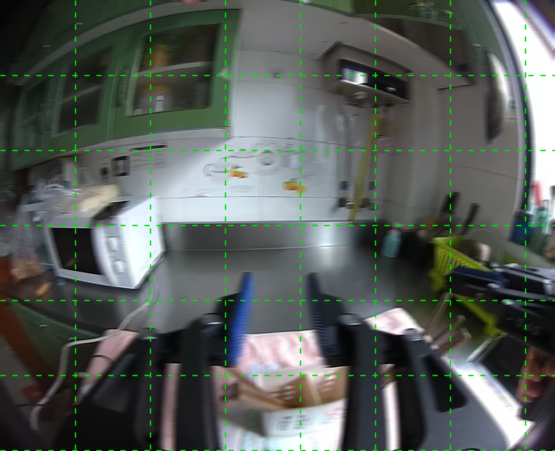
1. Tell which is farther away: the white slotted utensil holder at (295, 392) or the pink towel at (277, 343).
pink towel
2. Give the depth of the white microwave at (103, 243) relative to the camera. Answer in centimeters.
46.9
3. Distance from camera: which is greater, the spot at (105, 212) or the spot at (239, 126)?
spot at (239, 126)
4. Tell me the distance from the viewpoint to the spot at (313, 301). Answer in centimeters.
9.3
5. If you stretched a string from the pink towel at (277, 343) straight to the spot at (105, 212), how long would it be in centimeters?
57.9
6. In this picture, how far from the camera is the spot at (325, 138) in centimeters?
87.9
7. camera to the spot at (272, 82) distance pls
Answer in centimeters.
76.3
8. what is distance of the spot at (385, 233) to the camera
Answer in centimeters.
101.1
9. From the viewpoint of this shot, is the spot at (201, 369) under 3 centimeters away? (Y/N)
N.
